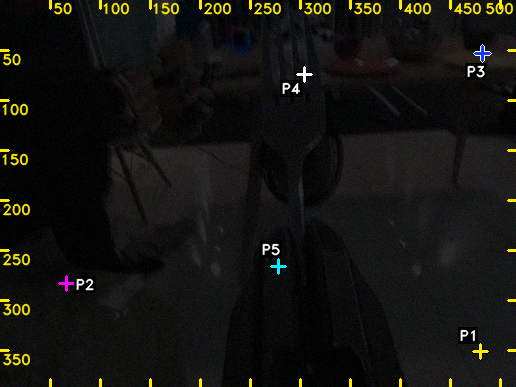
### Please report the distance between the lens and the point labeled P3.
1002 millimetres

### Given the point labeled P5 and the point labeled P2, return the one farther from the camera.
The point labeled P2

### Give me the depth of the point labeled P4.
134 millimetres

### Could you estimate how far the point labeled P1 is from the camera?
933 millimetres

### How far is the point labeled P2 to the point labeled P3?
1310 millimetres

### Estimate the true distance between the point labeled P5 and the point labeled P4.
82 millimetres

